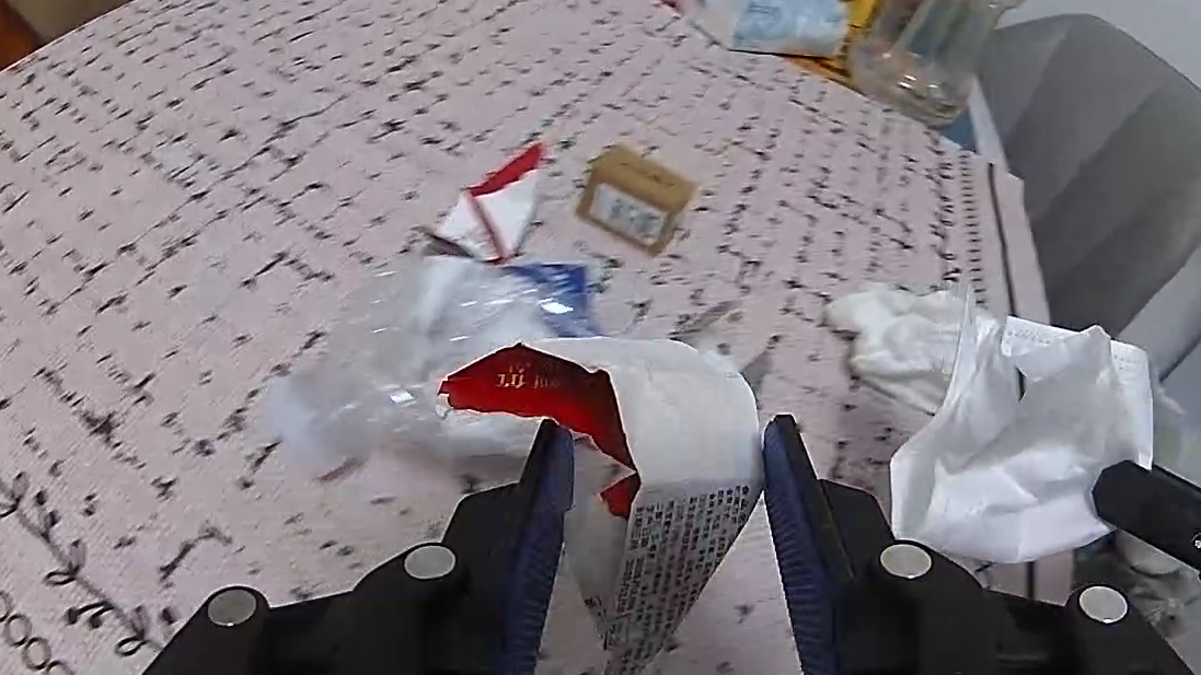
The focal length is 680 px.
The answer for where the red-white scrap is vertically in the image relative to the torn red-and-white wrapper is up.
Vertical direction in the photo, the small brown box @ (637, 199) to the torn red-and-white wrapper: down.
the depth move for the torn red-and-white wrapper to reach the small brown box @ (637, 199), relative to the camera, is farther
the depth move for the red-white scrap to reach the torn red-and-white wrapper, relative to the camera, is closer
